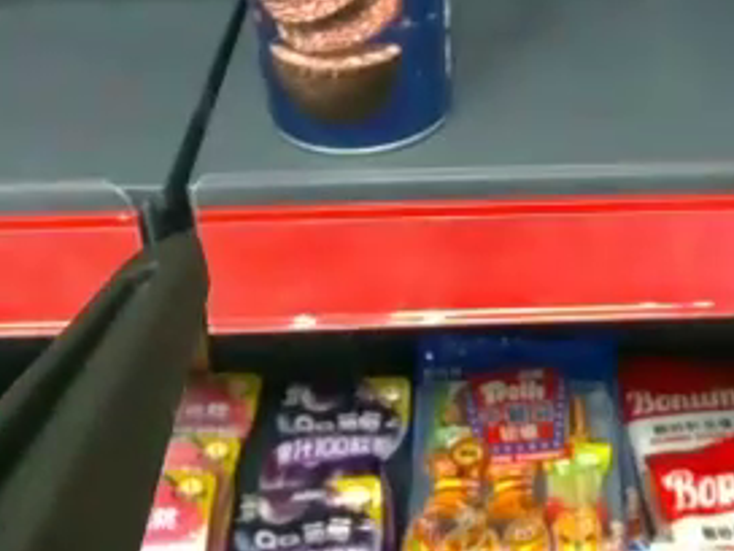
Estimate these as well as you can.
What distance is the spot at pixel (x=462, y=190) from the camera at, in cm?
The camera is 27.5cm from the spot at pixel (x=462, y=190).

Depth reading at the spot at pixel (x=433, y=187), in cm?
Its depth is about 27.7cm.

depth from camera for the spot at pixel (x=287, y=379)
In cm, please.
Depth: 75.0cm.

